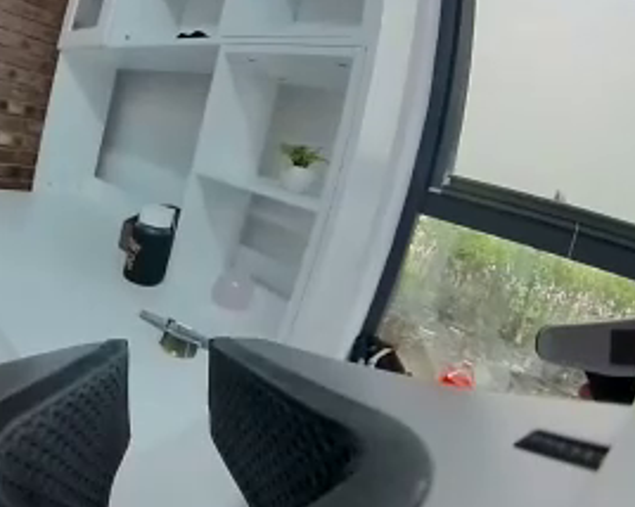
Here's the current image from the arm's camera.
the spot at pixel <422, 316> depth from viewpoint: 118.2 centimeters
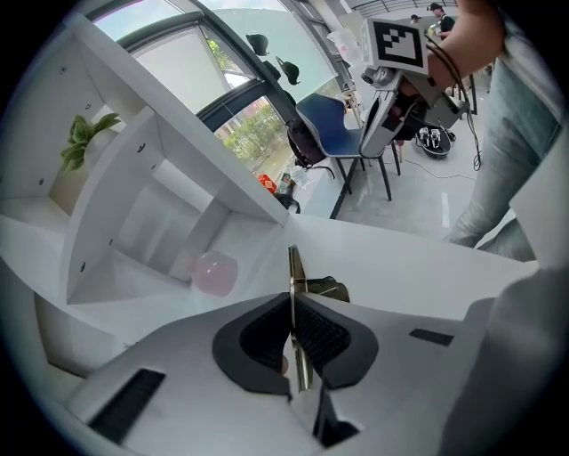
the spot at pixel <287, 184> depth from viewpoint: 90.9 centimeters
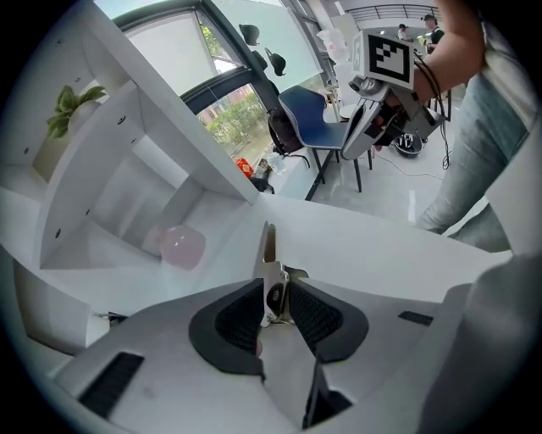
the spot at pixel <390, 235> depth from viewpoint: 10.4 centimeters
